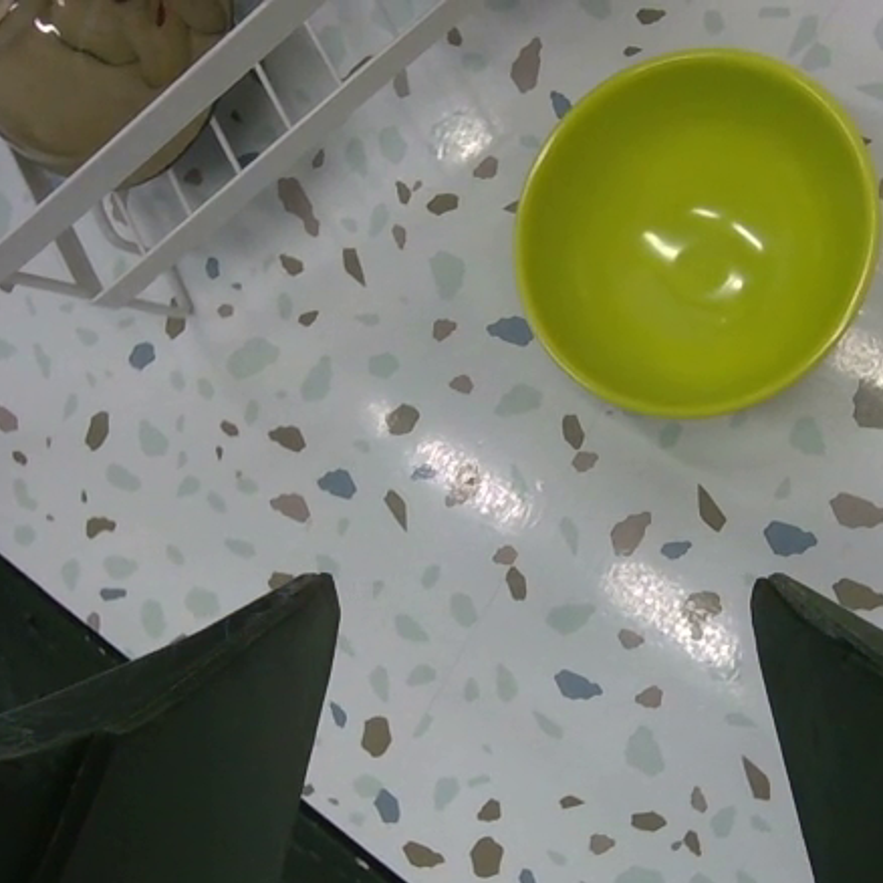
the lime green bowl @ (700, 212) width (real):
10.9cm.
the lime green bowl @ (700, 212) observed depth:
27.4cm.
